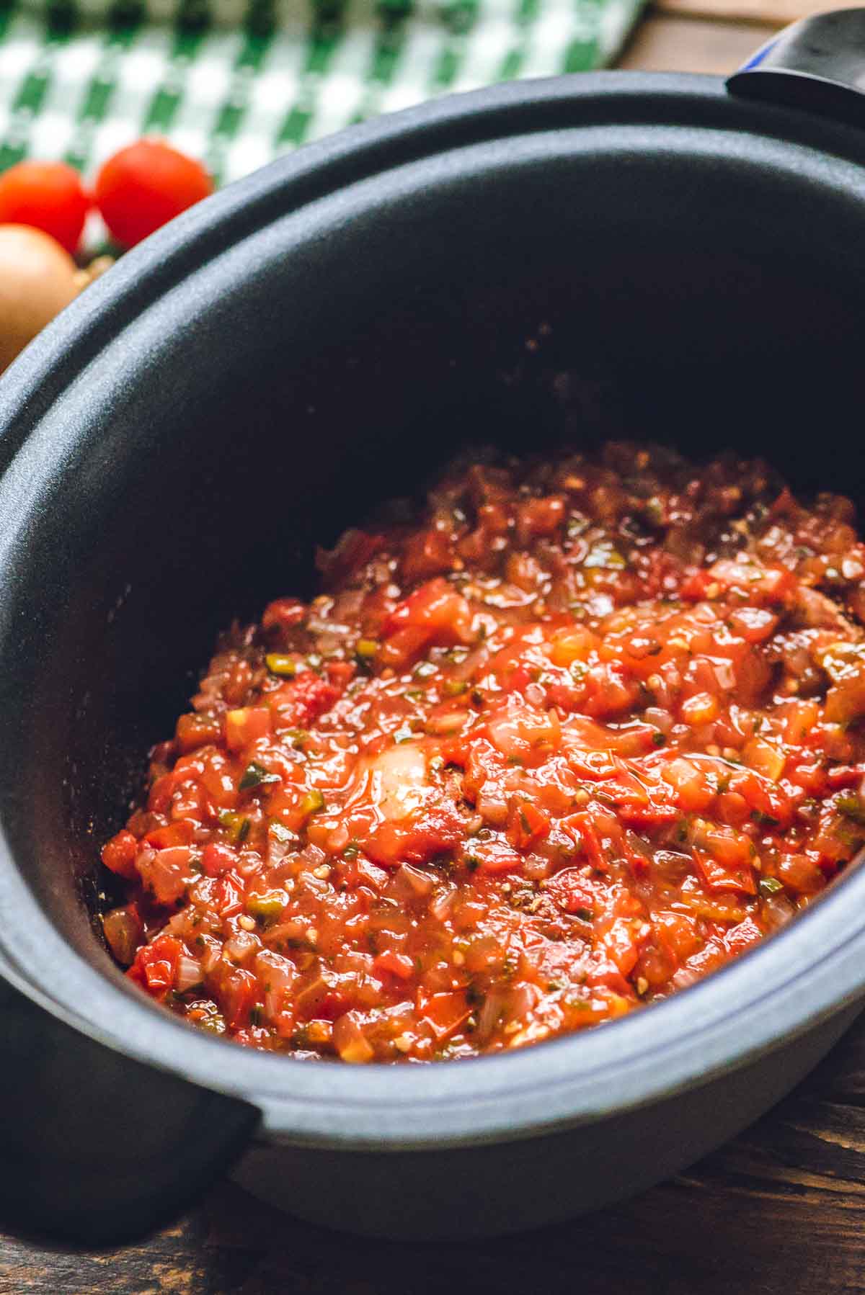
the diced tomato piece at (433, 613) distance from lens ... 17 inches.
range to the red cherry tomato at (148, 188) ... 21 inches.
the red cherry tomato at (148, 188)–the diced tomato piece at (433, 613) distance ... 7 inches.
